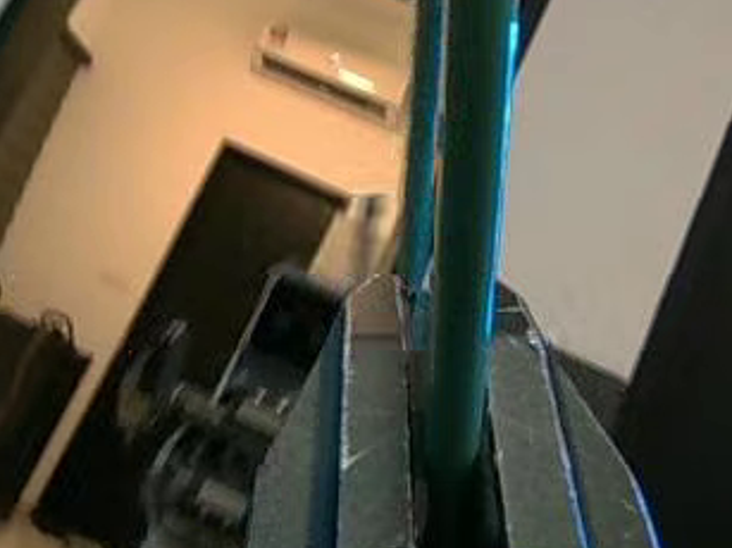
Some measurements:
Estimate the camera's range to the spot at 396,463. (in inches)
3.0 inches.
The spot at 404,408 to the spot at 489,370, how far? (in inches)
0.3 inches.
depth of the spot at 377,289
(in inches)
3.7 inches.
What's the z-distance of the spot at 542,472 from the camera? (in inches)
3.0 inches.
